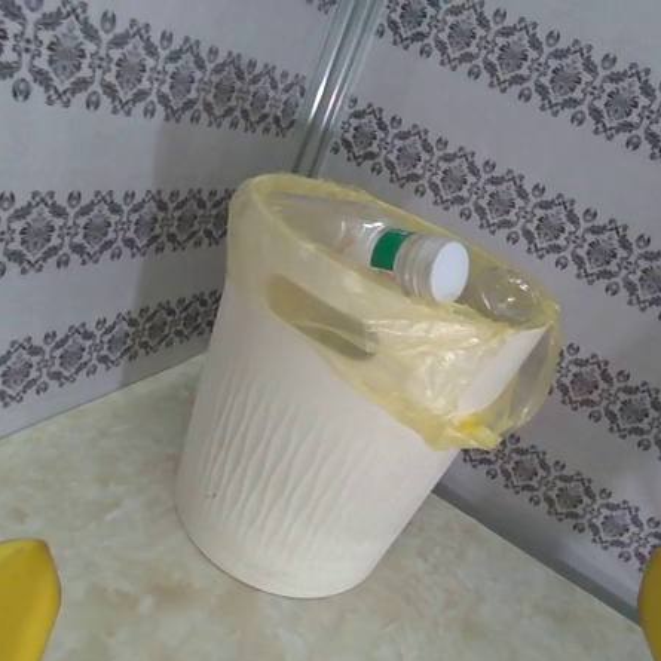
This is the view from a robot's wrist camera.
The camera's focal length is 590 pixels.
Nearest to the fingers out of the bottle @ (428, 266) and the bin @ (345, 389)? bottle
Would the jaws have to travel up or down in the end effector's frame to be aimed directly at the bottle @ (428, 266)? down
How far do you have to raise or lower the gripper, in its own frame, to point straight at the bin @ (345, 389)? down by 4.6 inches
